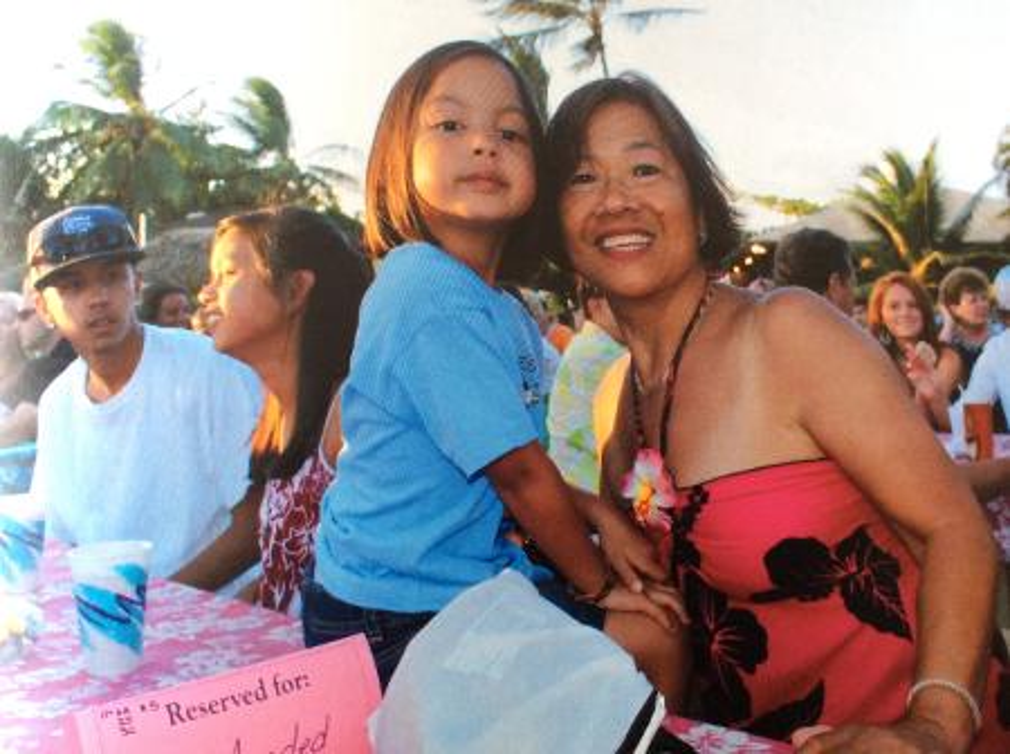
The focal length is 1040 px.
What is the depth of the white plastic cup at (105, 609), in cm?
100.3
